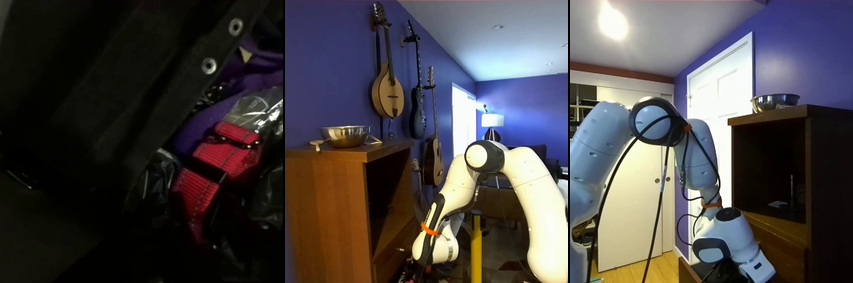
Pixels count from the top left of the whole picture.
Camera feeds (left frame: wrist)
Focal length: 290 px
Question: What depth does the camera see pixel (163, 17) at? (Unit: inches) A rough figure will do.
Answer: 4 inches

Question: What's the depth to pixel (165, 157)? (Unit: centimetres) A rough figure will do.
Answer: 15 centimetres

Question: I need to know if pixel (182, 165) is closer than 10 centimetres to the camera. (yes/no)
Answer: no

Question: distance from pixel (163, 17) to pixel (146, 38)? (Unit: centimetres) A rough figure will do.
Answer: 1 centimetre

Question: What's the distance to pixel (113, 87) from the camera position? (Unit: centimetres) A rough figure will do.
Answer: 12 centimetres

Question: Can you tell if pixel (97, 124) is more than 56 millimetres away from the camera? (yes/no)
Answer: yes

